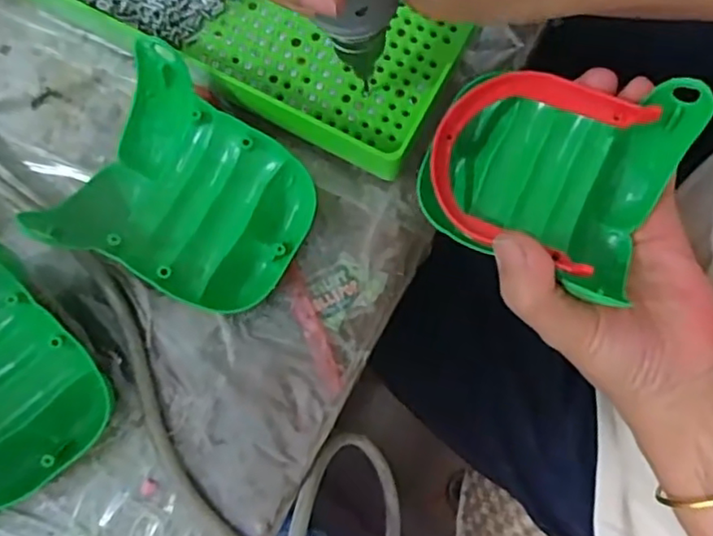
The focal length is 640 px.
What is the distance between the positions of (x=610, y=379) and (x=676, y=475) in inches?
2.15

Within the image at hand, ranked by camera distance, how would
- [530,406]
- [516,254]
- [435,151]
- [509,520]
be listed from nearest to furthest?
[516,254] < [435,151] < [530,406] < [509,520]

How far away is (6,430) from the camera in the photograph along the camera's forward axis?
0.268 metres

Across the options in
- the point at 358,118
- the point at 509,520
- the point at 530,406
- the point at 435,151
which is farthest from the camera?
the point at 509,520

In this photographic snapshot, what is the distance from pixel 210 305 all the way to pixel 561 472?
24.2 cm

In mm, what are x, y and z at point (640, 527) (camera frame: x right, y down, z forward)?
(156, 143, 348)

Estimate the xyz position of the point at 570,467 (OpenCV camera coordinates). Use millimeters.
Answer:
(128, 119, 379)

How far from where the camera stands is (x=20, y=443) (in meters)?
0.272

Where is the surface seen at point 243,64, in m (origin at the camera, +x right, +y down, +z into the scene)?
(-0.053, -0.096, 0.302)

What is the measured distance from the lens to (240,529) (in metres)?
0.282

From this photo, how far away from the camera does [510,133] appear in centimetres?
27.4

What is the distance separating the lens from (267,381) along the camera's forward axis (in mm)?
291

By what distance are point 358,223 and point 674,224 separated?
144 millimetres

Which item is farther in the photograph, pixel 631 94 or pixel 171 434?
pixel 171 434

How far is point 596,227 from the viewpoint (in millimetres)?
286

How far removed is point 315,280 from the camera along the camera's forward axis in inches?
11.79

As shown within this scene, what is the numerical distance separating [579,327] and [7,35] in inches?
12.13

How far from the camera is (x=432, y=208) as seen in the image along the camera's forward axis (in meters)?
0.266

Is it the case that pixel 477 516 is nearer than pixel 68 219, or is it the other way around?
pixel 68 219

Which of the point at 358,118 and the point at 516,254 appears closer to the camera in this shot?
the point at 516,254

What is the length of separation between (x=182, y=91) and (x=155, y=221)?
0.201 feet

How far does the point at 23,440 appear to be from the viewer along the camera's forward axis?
10.70 inches

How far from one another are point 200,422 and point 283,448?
0.039 m
